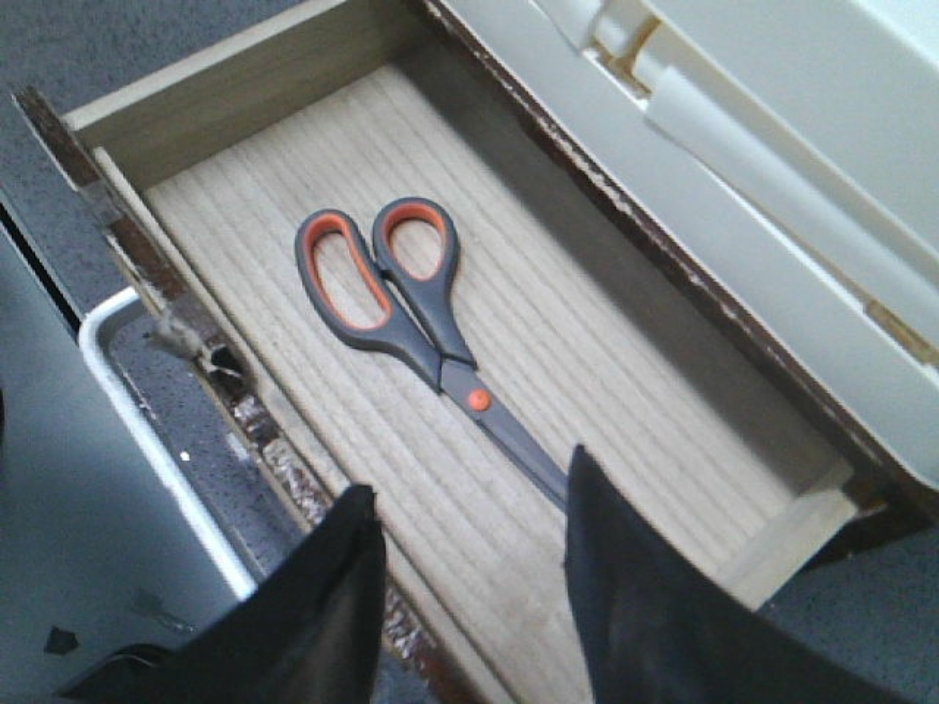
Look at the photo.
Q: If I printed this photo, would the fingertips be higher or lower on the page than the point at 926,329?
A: lower
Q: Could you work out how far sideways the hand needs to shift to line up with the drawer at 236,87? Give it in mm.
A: 112 mm left
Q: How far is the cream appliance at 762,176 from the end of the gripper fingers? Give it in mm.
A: roughly 161 mm
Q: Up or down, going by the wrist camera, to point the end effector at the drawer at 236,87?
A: up
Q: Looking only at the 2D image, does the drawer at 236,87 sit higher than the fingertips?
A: yes
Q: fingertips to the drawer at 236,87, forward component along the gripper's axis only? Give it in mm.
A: roughly 260 mm
